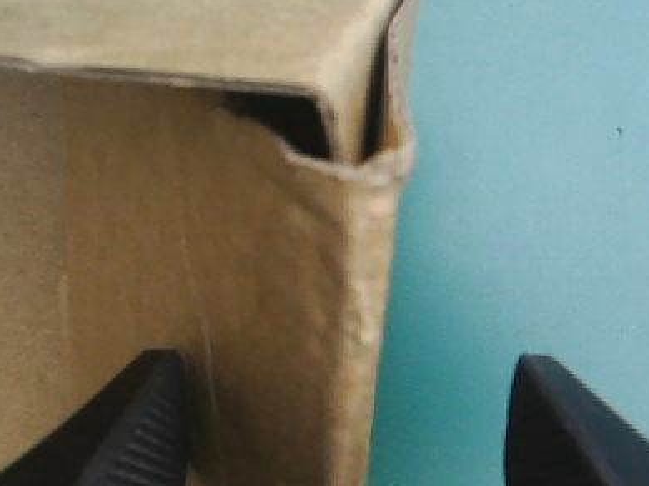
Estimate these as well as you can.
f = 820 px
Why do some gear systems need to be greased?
Grease reduces friction and wear between the gear teeth as they move against each other.
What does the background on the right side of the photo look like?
A plain blue-green surface
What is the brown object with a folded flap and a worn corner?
A cardboard box
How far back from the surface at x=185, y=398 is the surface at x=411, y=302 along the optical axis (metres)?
0.128 meters
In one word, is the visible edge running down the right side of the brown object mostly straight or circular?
Straight
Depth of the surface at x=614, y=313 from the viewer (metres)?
0.243 meters
